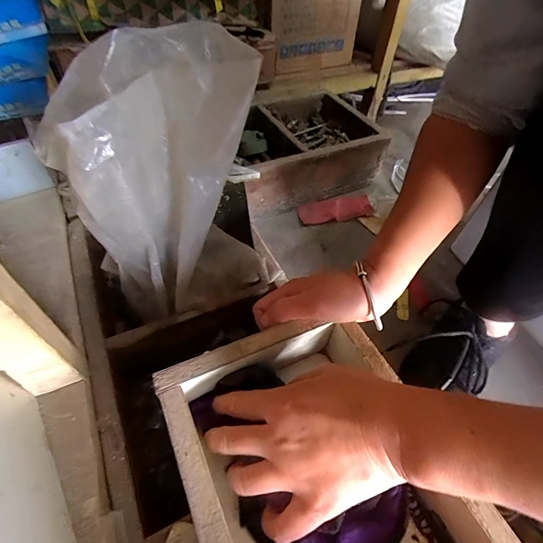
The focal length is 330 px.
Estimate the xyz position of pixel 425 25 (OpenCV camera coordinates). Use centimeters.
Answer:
(35.8, -57.2, 75.8)

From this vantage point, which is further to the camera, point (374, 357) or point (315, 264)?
point (315, 264)

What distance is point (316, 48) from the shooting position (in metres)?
0.775

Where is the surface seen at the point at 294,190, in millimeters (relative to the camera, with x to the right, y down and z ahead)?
(45, -157, 632)

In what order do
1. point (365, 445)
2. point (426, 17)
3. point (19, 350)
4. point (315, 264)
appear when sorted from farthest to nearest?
point (426, 17), point (315, 264), point (19, 350), point (365, 445)

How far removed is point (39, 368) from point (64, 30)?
1.707 feet

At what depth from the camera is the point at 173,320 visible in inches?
14.51

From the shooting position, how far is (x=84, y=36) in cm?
50.6

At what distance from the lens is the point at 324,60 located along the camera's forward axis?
0.797 m

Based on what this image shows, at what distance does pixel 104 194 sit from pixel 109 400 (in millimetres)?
189

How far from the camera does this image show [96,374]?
12.47 inches

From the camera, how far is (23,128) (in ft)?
1.470

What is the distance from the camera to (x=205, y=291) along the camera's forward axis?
388mm

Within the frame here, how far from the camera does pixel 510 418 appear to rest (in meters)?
0.169

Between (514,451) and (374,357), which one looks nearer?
(514,451)

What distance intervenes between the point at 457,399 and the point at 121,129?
0.939ft

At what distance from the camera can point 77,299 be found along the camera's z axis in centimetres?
36.2

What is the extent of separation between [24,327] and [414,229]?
0.310 m

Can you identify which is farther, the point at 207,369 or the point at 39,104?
the point at 39,104

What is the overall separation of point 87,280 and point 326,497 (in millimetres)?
338

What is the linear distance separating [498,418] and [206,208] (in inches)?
10.60

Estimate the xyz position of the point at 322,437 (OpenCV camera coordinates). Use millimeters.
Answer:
(31, 102, 200)

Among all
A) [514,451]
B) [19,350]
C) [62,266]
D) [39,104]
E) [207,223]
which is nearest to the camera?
[514,451]
